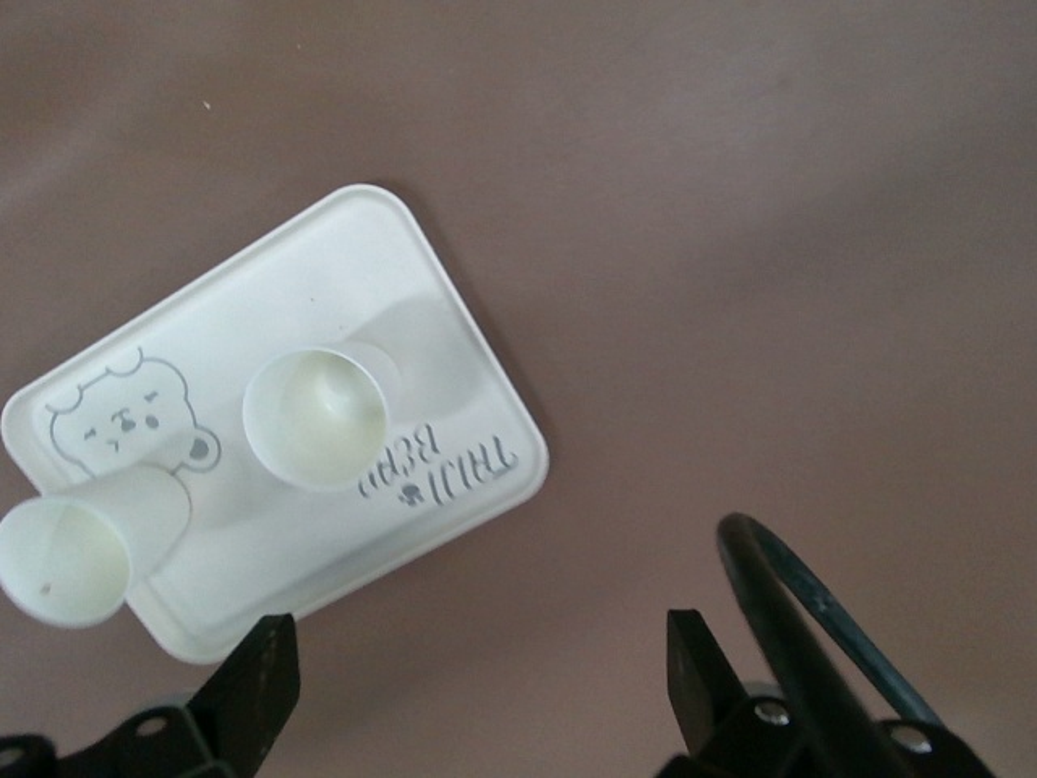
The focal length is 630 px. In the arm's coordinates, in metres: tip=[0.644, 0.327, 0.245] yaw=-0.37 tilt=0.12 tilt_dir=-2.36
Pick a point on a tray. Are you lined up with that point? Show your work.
Tray: at (350, 271)
Where the gripper would land: (519, 401)
Error right in the image ~ -0.103 m
Error up in the image ~ 0.081 m
Image right, in the arm's axes = (cos(yaw), sin(yaw)) = (cos(-0.37), sin(-0.37)) = (0.932, -0.362)
Image up, in the arm's axes = (-sin(yaw), cos(yaw)) = (0.362, 0.932)
Move = error right * image right + error up * image up = -0.103 * (0.932, -0.362) + 0.081 * (0.362, 0.932) = (-0.067, 0.113) m
Goal = tip + move = (0.644, 0.327) + (-0.067, 0.113) = (0.577, 0.440) m
Length of the move = sqrt((-0.067)**2 + 0.113**2) = 0.131 m
Lined up (within 0.02 m)? 0.131 >= 0.02, so no
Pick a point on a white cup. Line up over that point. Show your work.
White cup: at (81, 543)
Where the gripper would land: (519, 401)
Error right in the image ~ -0.234 m
Error up in the image ~ -0.058 m
Image right, in the arm's axes = (cos(yaw), sin(yaw)) = (cos(-0.37), sin(-0.37)) = (0.932, -0.362)
Image up, in the arm's axes = (-sin(yaw), cos(yaw)) = (0.362, 0.932)
Move = error right * image right + error up * image up = -0.234 * (0.932, -0.362) + (-0.058) * (0.362, 0.932) = (-0.239, 0.031) m
Goal = tip + move = (0.644, 0.327) + (-0.239, 0.031) = (0.405, 0.358) m
Length of the move = sqrt((-0.239)**2 + 0.031**2) = 0.241 m
Lined up before moving (within 0.02 m)? 0.241 >= 0.02, so no
